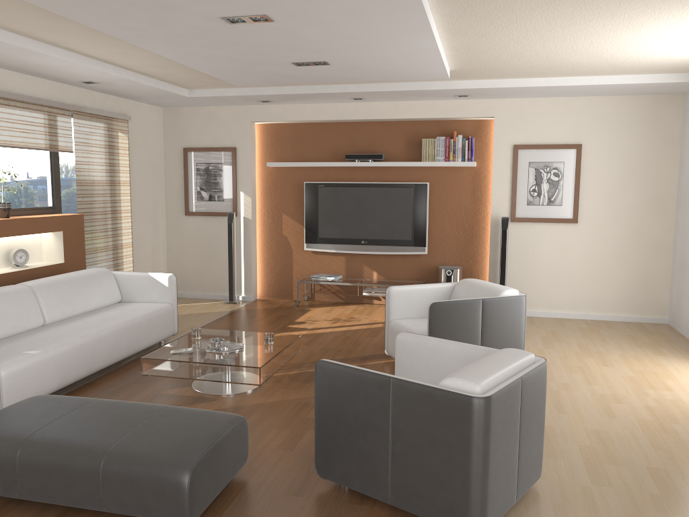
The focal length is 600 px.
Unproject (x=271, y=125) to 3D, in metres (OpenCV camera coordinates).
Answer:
(-0.95, -1.73, 7.76)

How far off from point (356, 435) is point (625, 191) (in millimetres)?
5141

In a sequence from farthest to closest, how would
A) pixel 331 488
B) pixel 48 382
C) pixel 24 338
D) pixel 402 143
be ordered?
1. pixel 402 143
2. pixel 24 338
3. pixel 48 382
4. pixel 331 488

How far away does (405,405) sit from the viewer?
2.64 metres

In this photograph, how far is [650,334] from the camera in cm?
617

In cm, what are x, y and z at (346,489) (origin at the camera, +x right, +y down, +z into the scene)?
(1, 116, 299)

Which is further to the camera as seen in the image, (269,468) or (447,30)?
(447,30)

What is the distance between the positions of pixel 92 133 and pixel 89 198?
0.70 m

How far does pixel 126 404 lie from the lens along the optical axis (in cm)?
317

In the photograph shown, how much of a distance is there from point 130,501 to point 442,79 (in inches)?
194

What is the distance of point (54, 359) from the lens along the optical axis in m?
4.14

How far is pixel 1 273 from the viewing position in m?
5.19

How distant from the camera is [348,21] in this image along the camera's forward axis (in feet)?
12.0

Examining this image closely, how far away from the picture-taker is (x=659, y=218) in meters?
6.59

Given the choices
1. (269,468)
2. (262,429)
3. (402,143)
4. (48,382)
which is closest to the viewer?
(269,468)

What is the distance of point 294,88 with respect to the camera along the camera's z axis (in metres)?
6.56

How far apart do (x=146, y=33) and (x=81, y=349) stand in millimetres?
2297

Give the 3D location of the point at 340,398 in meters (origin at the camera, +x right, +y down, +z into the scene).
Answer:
(-0.02, 0.67, 2.87)

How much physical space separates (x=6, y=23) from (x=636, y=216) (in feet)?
20.4

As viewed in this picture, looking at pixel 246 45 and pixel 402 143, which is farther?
pixel 402 143

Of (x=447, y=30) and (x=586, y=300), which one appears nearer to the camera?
(x=447, y=30)

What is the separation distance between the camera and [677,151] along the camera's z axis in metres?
6.47

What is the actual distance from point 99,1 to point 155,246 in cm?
479
